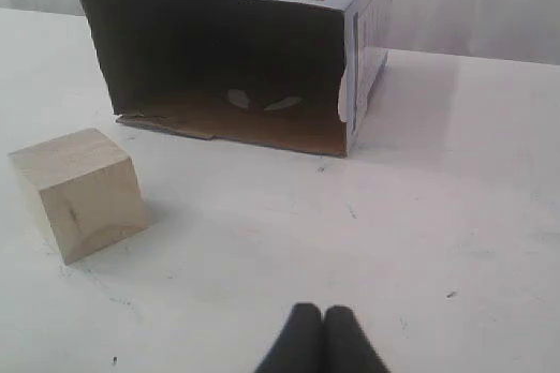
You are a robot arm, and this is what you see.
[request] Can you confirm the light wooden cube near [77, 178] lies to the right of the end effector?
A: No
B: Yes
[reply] A
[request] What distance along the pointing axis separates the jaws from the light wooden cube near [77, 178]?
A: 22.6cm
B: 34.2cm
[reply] A
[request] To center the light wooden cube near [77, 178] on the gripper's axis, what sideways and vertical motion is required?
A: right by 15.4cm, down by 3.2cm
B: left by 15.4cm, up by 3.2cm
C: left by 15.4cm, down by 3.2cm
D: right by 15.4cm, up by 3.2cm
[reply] C
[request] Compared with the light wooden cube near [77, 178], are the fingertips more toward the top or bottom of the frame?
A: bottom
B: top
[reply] A
